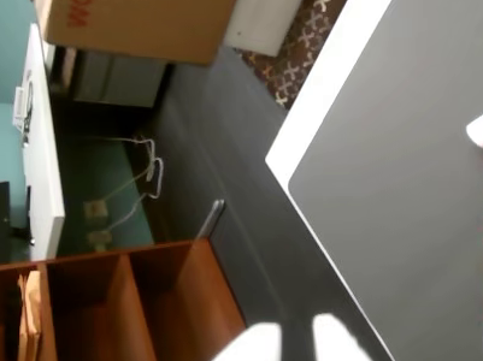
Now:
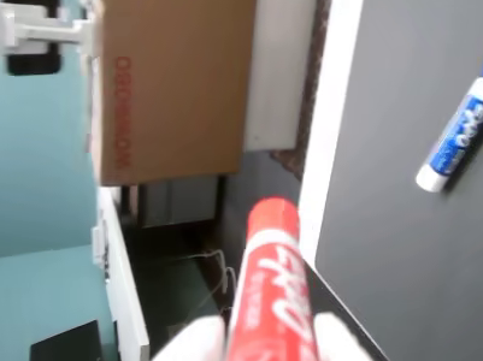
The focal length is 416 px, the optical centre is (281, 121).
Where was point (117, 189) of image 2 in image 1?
[51, 52]
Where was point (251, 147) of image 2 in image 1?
[230, 41]
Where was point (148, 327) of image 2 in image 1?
[65, 199]
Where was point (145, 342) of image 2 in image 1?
[59, 212]
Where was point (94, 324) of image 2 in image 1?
[5, 185]
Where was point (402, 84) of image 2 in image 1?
[479, 8]
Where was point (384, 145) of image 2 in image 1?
[426, 76]
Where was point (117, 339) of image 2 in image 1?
[28, 204]
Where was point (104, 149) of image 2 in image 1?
out of view
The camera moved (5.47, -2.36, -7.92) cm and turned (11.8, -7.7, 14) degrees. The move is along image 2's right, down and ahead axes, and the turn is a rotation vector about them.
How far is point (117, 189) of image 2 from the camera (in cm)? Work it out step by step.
Match in image 1: (51, 52)
Lens distortion: small
Without the rotation = (51, 52) rotated by (-11.8, 7.7, -14) degrees = (120, 187)
Parallax in x = 120 − 117 = 3 px, too small to triangulate
Estimated depth ≈ 284.1 cm
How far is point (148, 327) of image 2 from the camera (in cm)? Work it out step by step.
Match in image 1: (65, 199)
Lens distortion: small
Without the rotation = (65, 199) rotated by (-11.8, 7.7, -14) degrees = (154, 330)
Parallax in x = 154 − 148 = 6 px, too small to triangulate
Estimated depth ≈ 268.5 cm
